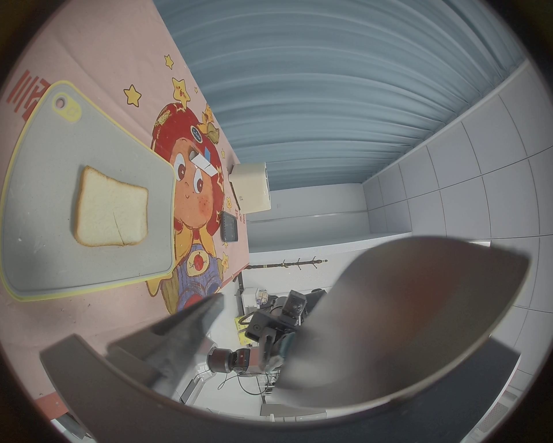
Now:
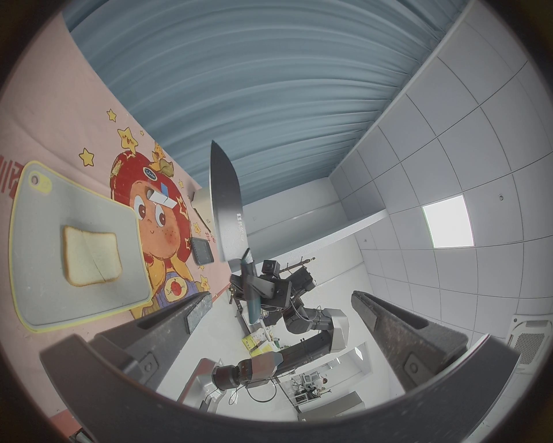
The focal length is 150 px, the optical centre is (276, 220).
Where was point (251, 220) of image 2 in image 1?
[274, 207]
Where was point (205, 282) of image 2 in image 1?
[225, 260]
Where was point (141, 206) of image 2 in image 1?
[181, 166]
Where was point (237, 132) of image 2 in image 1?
[285, 116]
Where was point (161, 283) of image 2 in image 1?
[185, 255]
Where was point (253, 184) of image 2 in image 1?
[286, 172]
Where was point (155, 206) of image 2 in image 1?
[195, 170]
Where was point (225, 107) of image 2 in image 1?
[280, 87]
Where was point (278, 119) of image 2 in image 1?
[330, 113]
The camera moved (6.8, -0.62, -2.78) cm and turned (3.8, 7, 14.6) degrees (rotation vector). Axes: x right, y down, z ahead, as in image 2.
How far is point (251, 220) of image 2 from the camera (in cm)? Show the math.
Match in image 1: (274, 207)
Lens distortion: small
With the camera's turn undone = (274, 207) rotated by (-3.8, -7, -14.6) degrees = (254, 220)
Parallax in x = 254 − 251 = 3 px, too small to triangulate
Depth by eye ≈ 299.6 cm
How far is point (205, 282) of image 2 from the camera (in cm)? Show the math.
Match in image 1: (225, 260)
Lens distortion: too large to triangulate
Depth by eye ≈ 48.8 cm
